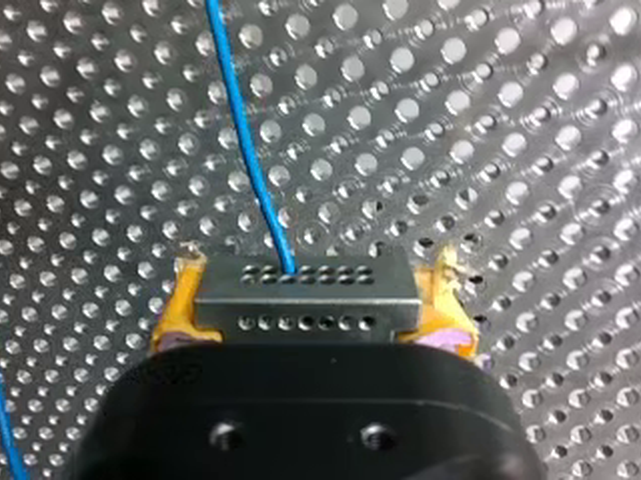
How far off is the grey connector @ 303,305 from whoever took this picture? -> It's 11.3 centimeters away.
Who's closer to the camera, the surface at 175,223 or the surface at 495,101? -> The surface at 495,101 is nearer the lens.
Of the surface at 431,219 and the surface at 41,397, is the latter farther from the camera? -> Yes.
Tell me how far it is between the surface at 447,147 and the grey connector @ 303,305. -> approx 15.8 centimeters
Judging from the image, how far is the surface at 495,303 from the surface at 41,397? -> 26.7 centimeters or so.
